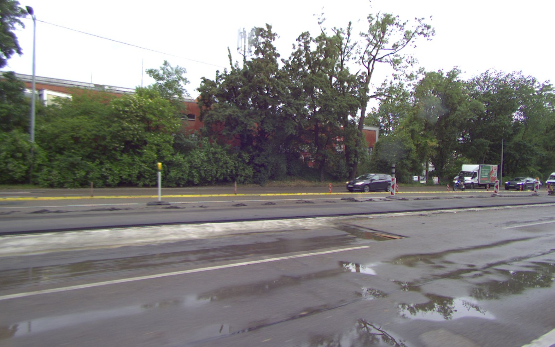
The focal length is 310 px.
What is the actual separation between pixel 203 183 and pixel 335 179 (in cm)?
1386

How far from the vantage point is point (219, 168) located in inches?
941

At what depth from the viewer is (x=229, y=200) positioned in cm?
1339

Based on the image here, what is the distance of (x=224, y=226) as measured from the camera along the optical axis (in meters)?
8.14

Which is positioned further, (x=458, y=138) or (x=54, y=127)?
(x=458, y=138)

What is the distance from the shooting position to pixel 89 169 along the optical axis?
19.3m

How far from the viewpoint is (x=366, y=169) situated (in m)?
36.1

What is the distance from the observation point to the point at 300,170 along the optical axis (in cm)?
3092

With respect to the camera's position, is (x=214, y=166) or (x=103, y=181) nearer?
(x=103, y=181)

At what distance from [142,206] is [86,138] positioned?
1180 cm

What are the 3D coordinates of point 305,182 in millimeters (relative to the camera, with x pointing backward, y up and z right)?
(-28430, -811, 2558)

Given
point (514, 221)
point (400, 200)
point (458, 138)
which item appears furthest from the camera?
point (458, 138)

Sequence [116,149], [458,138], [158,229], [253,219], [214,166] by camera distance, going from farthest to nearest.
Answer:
1. [458,138]
2. [214,166]
3. [116,149]
4. [253,219]
5. [158,229]

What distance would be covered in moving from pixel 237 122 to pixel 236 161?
9.67ft

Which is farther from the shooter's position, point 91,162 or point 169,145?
point 169,145

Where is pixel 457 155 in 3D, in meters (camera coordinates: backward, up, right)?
(-42.75, 2.31, 24.38)

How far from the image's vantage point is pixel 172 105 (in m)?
24.4

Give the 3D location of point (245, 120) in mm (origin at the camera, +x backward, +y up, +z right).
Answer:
(-23577, 3905, -2452)

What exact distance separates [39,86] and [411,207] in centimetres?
2809

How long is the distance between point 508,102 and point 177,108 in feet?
144

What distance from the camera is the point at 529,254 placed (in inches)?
243

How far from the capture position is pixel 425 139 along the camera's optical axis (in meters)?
38.0

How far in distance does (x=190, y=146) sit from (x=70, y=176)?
8.69m
